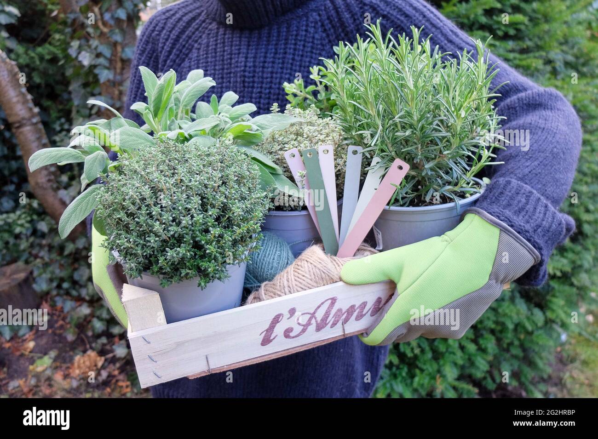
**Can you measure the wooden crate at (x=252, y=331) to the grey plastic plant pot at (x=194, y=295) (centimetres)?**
It's about 6.8cm.

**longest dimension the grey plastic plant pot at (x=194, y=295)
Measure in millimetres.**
Around 112mm long.

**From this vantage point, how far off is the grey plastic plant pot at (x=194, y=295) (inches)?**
Around 23.0in.

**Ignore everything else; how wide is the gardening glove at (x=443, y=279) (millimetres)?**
Best guess: 104mm.

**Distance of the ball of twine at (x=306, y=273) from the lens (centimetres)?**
I'd estimate 61.9cm.

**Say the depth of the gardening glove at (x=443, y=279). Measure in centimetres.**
Its depth is about 63.2cm.

